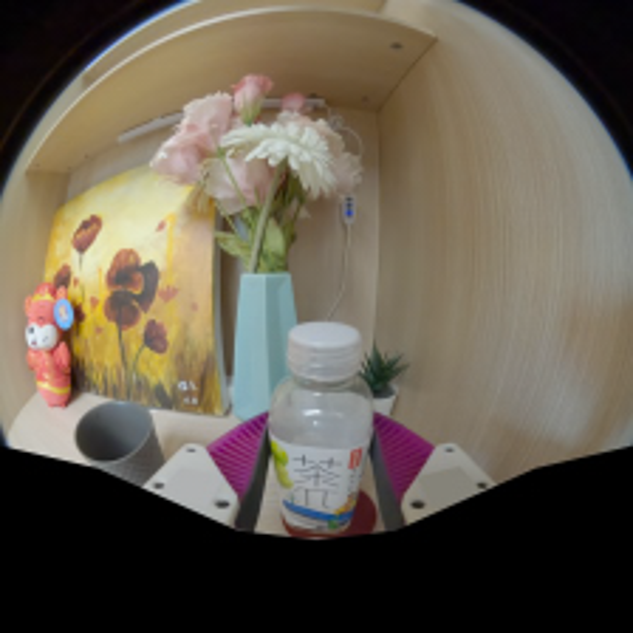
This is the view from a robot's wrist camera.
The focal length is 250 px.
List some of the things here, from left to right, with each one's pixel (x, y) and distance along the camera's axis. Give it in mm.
- yellow flower painting: [137, 267]; 285 mm
- pink and white flower: [204, 122]; 150 mm
- pink and white flower: [235, 185]; 210 mm
- light blue vase: [267, 312]; 234 mm
- green potted plant: [380, 371]; 283 mm

